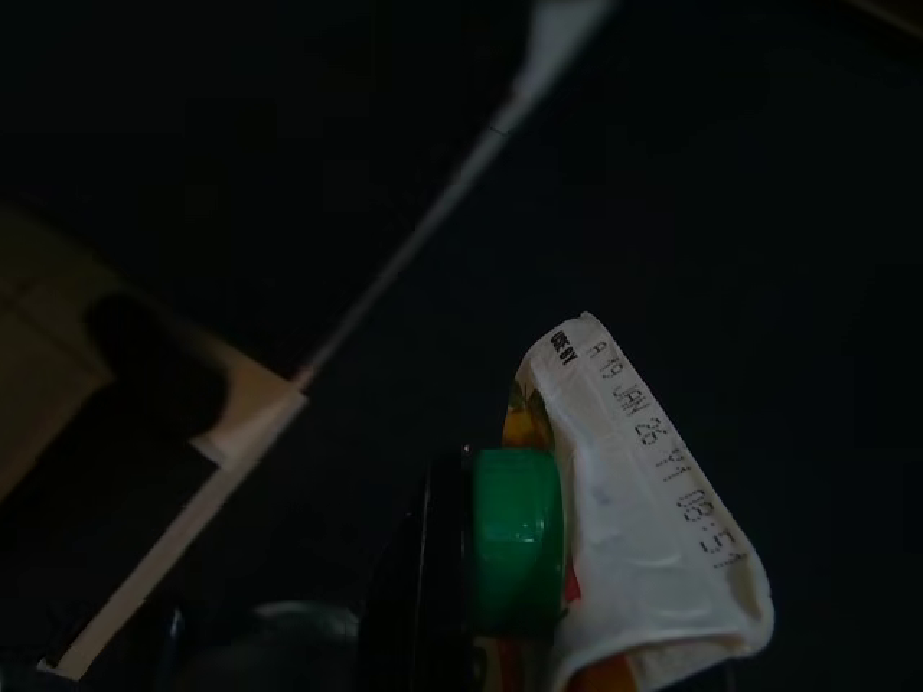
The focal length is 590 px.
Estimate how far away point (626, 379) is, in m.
0.091
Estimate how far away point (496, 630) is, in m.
0.082
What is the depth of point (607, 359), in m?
0.096
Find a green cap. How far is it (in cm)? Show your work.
Location: (517, 539)
Opposite edges: (518, 449), (518, 635)
Span in pixels = 635 − 449 = 186 px
Actual span ≈ 2.6 cm
Depth = focal length × actual span ÷ span in pixels = 590 × 2.6 ÷ 186 = 8.2 cm
